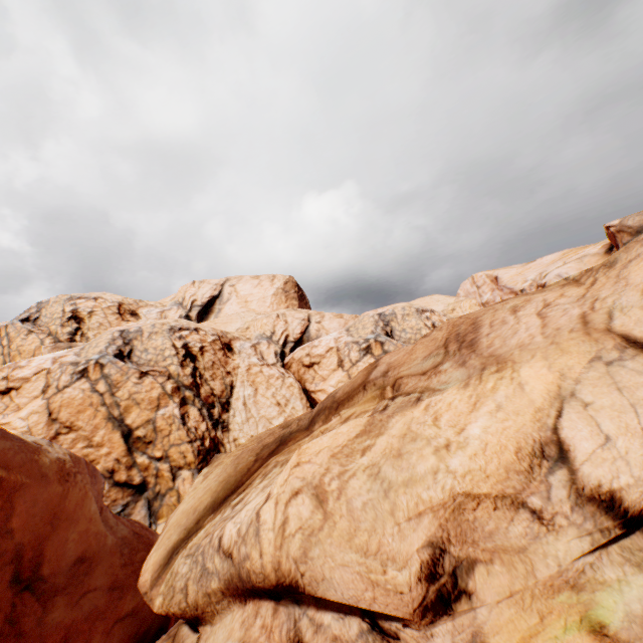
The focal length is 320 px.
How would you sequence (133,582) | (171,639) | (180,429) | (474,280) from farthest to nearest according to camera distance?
1. (474,280)
2. (180,429)
3. (133,582)
4. (171,639)

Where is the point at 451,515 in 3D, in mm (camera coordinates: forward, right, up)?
(4414, 1786, -2669)

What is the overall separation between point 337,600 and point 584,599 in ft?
10.1

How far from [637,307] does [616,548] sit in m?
4.03

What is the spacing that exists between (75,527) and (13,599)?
5.92ft

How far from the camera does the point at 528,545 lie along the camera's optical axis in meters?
4.22

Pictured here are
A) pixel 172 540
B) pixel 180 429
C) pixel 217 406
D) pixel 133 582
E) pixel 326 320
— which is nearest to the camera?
pixel 172 540

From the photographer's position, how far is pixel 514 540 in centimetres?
427

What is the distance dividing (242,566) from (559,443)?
17.0ft

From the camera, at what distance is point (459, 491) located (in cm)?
441

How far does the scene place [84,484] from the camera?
9.64m

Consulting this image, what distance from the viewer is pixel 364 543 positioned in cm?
432

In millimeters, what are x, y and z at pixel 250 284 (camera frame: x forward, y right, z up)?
(74938, -16510, 8548)

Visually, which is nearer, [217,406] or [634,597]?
[634,597]

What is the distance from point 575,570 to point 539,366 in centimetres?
278

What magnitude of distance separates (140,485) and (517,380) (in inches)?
1185

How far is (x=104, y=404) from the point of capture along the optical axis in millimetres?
26438

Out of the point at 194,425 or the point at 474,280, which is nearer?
the point at 194,425

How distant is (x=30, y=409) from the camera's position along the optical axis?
25266 millimetres

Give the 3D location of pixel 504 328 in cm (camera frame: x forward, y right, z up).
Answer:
(743, 424, -15)

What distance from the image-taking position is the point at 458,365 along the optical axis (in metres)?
6.91

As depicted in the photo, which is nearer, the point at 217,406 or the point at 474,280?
the point at 217,406

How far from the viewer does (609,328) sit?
18.6ft
